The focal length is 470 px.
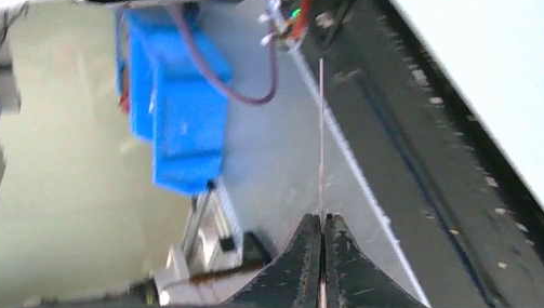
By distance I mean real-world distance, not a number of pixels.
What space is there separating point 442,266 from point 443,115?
0.389ft

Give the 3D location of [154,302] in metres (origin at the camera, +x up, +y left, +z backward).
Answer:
(-0.303, 0.237, -0.972)

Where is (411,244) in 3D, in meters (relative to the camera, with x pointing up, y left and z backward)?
(-0.077, -0.119, -0.381)

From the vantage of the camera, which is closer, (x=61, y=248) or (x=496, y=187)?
(x=496, y=187)

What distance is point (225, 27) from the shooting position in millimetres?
715

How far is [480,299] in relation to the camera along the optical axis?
0.320m

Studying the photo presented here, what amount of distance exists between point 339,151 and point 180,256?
68.0 centimetres

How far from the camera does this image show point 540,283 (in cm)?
27.8

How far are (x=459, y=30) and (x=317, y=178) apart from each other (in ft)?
0.809

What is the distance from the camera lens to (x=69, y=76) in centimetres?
132.5

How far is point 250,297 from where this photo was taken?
3.22 inches

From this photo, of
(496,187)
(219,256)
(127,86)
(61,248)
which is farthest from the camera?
(61,248)

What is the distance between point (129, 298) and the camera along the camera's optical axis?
3.221 ft

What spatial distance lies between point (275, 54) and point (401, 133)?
24.1 cm

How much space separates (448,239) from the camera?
1.124ft

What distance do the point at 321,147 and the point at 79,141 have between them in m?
1.161

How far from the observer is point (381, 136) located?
403 mm

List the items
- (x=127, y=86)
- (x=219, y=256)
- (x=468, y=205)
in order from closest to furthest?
(x=468, y=205) → (x=219, y=256) → (x=127, y=86)

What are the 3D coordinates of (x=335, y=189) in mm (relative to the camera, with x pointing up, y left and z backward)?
(-38, -68, -486)

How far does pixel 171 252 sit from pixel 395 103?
820 mm

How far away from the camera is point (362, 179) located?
0.438 m

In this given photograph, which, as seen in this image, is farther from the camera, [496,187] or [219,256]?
[219,256]

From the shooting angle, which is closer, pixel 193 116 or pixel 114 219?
pixel 193 116
